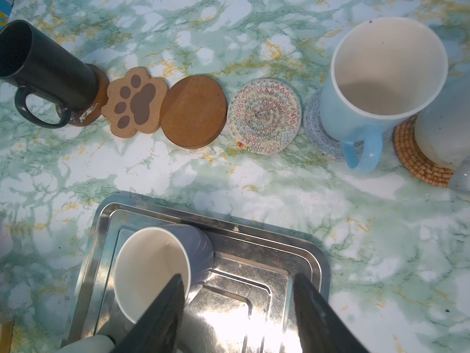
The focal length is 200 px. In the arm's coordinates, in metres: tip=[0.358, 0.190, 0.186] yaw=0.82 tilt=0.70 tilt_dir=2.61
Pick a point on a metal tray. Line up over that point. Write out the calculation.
Metal tray: at (260, 254)
Spot straight below the gripper: (257, 243)
Error right in the image ≈ 0.004 m
Error up in the image ≈ -0.013 m
Image right, in the arm's axes = (cos(yaw), sin(yaw)) = (cos(0.82), sin(0.82)) = (0.682, 0.731)
Image up, in the arm's axes = (-sin(yaw), cos(yaw)) = (-0.731, 0.682)
Move = error right × image right + error up × image up = 0.004 × (0.682, 0.731) + (-0.013) × (-0.731, 0.682) = (0.012, -0.006) m
New position = tip + move = (0.358, 0.190) + (0.012, -0.006) = (0.370, 0.184) m
Distance to move = √(0.012² + (-0.006)²) = 0.013 m
Lined up to begin with (within 0.02 m)? 0.013 < 0.02, so yes
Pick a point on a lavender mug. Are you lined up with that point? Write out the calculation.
Lavender mug: at (199, 250)
Spot straight below the gripper: (257, 243)
Error right in the image ≈ -0.062 m
Error up in the image ≈ -0.004 m
Image right, in the arm's axes = (cos(yaw), sin(yaw)) = (cos(0.82), sin(0.82)) = (0.682, 0.731)
Image up, in the arm's axes = (-sin(yaw), cos(yaw)) = (-0.731, 0.682)
Move = error right × image right + error up × image up = -0.062 × (0.682, 0.731) + (-0.004) × (-0.731, 0.682) = (-0.039, -0.048) m
New position = tip + move = (0.358, 0.190) + (-0.039, -0.048) = (0.319, 0.142) m
Distance to move = √((-0.039)² + (-0.048)²) = 0.062 m
Lined up (within 0.02 m)? 0.062 ≥ 0.02, so no
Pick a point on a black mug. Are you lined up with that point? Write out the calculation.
Black mug: at (40, 64)
Spot straight below the gripper: (257, 243)
Error right in the image ≈ -0.282 m
Error up in the image ≈ 0.218 m
Image right, in the arm's axes = (cos(yaw), sin(yaw)) = (cos(0.82), sin(0.82)) = (0.682, 0.731)
Image up, in the arm's axes = (-sin(yaw), cos(yaw)) = (-0.731, 0.682)
Move = error right × image right + error up × image up = -0.282 × (0.682, 0.731) + 0.218 × (-0.731, 0.682) = (-0.352, -0.057) m
New position = tip + move = (0.358, 0.190) + (-0.352, -0.057) = (0.006, 0.133) m
Distance to move = √((-0.352)² + (-0.057)²) = 0.357 m
Lined up (within 0.02 m)? 0.357 ≥ 0.02, so no
